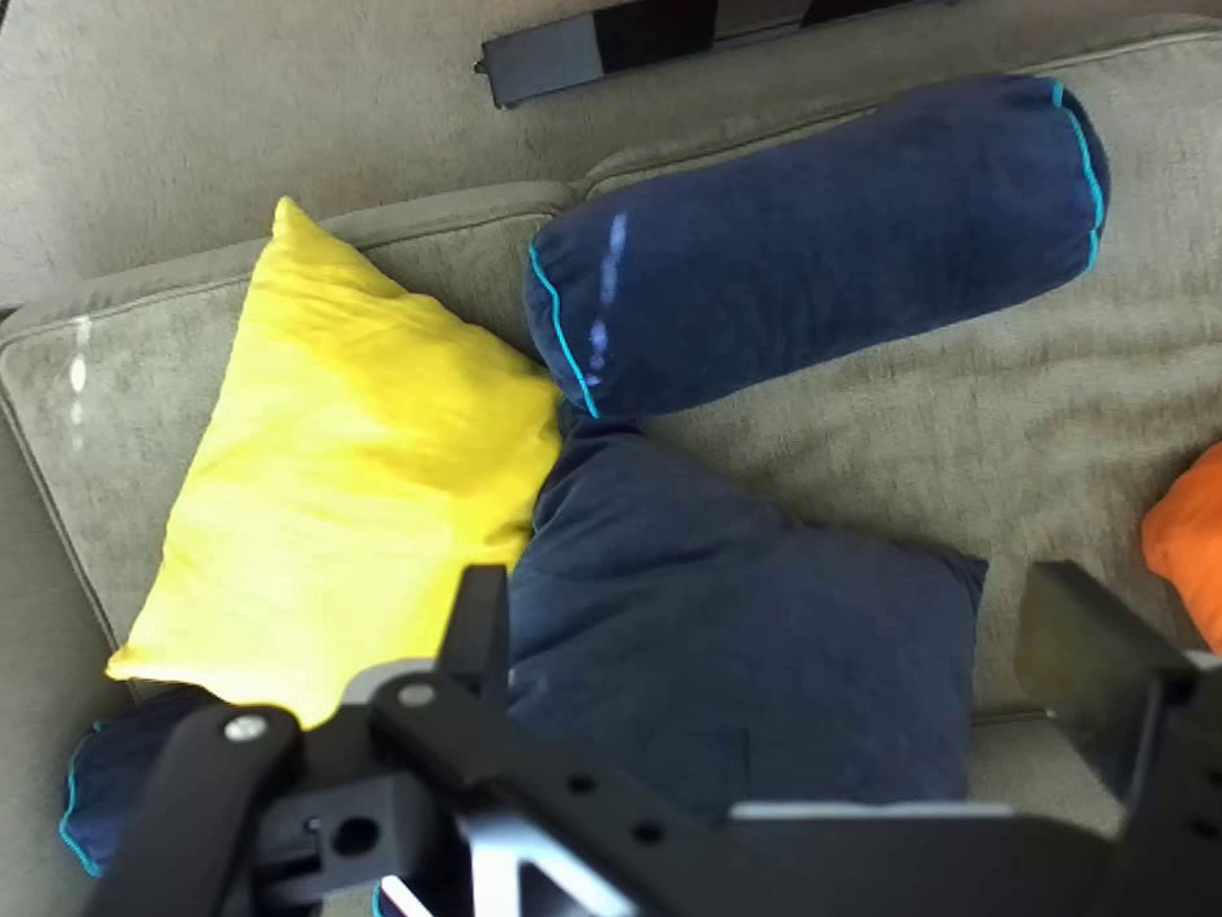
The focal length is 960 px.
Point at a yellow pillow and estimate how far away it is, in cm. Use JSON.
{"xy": [360, 470], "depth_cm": 73.6}
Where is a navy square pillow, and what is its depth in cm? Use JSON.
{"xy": [742, 640], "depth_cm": 67.3}
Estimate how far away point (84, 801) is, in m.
0.88
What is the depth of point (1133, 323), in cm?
80.4
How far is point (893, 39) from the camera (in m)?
1.12
